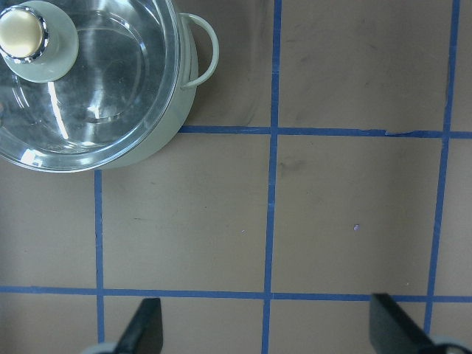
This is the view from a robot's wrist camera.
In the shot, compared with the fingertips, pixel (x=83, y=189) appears higher.
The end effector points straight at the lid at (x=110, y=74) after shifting 0.15 m to the left and 0.15 m up.
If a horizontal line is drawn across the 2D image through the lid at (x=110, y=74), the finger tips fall below it.
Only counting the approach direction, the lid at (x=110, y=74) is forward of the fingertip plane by 0.23 m.
